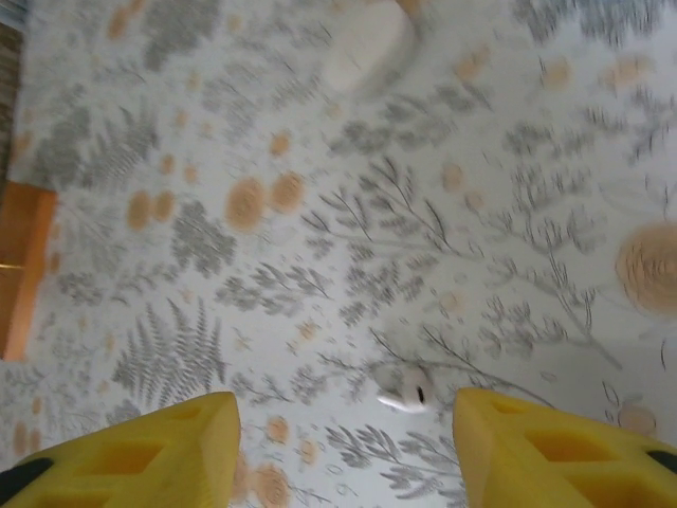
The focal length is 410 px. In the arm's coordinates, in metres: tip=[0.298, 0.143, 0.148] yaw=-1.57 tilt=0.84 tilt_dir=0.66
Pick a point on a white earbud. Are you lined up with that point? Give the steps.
White earbud: at (415, 399)
Spot straight below the gripper: (498, 367)
Error right in the image ≈ -0.042 m
Error up in the image ≈ -0.017 m
Image right, in the arm's axes = (cos(yaw), sin(yaw)) = (cos(-1.57), sin(-1.57)) = (0.001, -1.000)
Image up, in the arm's axes = (-sin(yaw), cos(yaw)) = (1.000, 0.001)
Move = error right × image right + error up × image up = -0.042 × (0.001, -1.000) + (-0.017) × (1.000, 0.001) = (-0.017, 0.042) m
Target = tip + move = (0.298, 0.143) + (-0.017, 0.042) = (0.281, 0.185) m
Length of the move = √((-0.017)² + 0.042²) = 0.045 m
Lined up (within 0.02 m)? 0.045 ≥ 0.02, so no
